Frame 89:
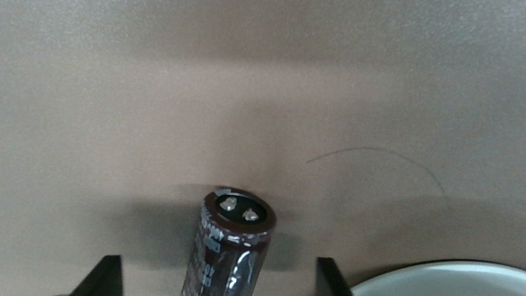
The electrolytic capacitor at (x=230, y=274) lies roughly 3.5 centimetres from the fingertips.
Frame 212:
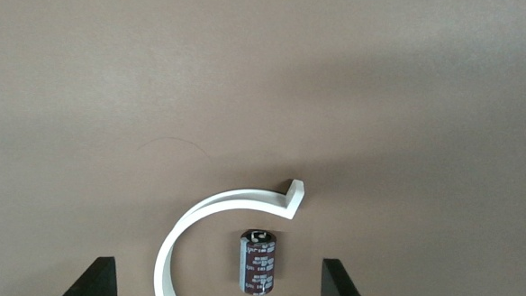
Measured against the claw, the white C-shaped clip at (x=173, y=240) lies left.
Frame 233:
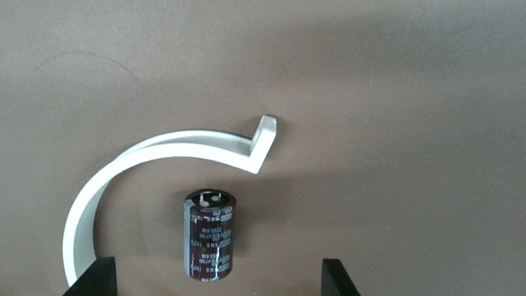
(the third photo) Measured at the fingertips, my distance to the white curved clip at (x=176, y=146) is 6.8 centimetres.
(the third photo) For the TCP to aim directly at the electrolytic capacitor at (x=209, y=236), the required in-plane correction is 0.7 centimetres left and 1.0 centimetres up.
